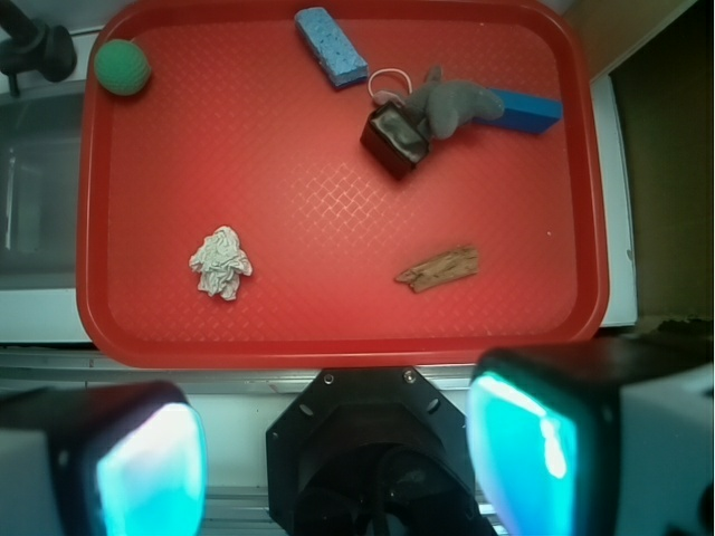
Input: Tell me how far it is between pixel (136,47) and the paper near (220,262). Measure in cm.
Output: 18.7
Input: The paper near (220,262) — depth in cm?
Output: 25.5
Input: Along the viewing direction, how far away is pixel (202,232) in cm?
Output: 28.2
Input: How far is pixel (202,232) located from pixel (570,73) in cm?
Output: 32.5
